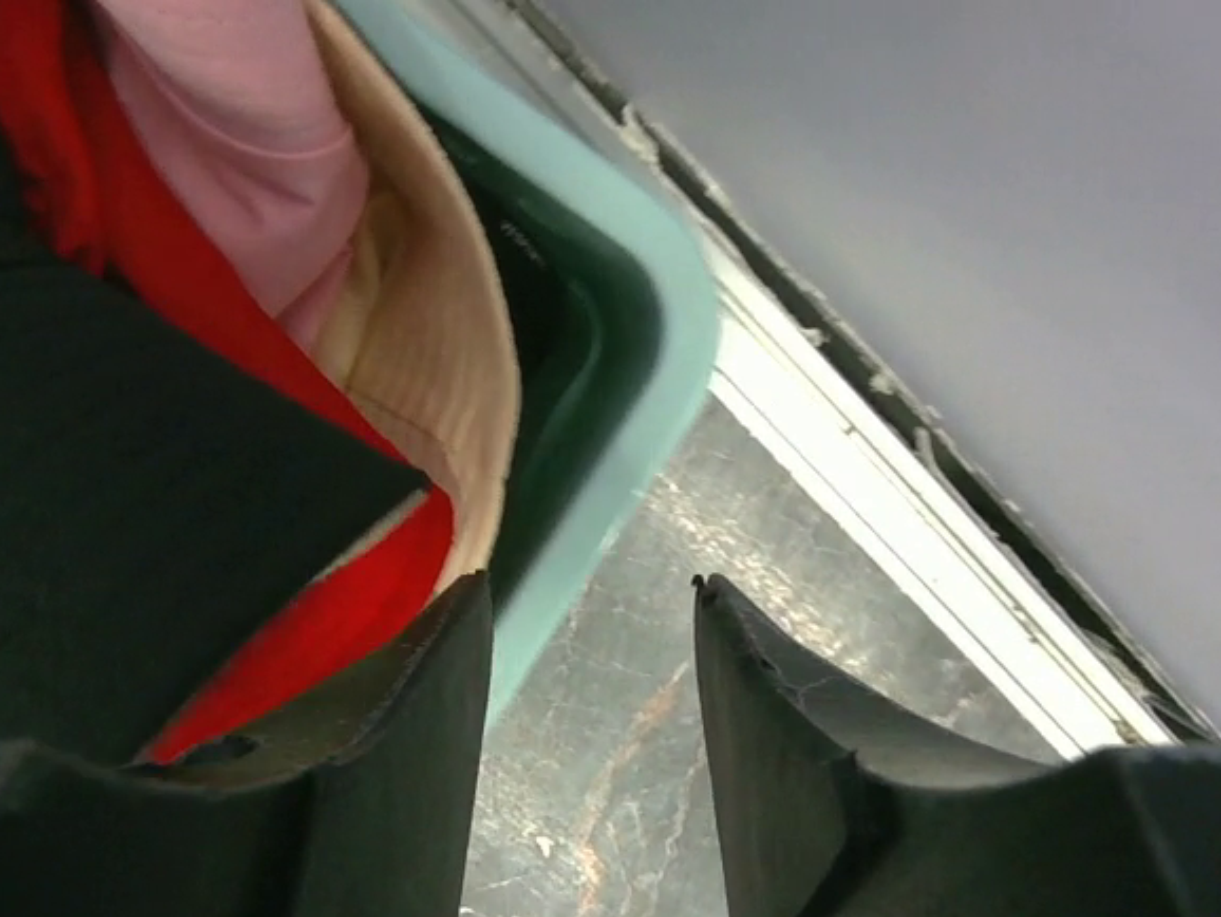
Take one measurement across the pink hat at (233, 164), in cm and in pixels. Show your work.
Real size ≈ 3.3 cm
Edge pixels: (171, 189), (344, 121)
Size in pixels = √((344 - 171)² + (189 - 121)²) = 186 px
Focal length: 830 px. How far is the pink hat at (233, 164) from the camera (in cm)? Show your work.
Depth = focal length × real size / size in pixels = 830 × 3.3 / 186 = 14.7 cm
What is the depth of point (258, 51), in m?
0.13
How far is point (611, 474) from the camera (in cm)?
17.5
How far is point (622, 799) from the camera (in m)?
0.35
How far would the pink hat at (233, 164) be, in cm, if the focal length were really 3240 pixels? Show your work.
Depth = focal length × real size / size in pixels = 3240 × 3.3 / 186 = 57.5 cm
